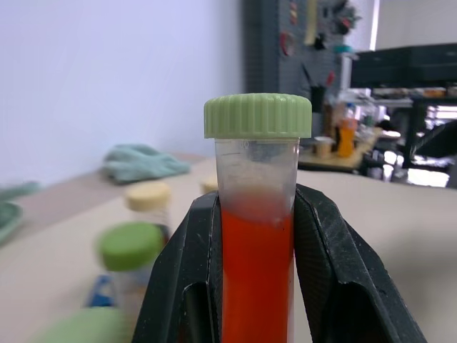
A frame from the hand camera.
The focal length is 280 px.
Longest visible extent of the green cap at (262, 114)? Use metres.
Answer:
0.030
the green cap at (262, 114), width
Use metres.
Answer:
0.011
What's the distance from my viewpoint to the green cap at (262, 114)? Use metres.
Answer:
0.070
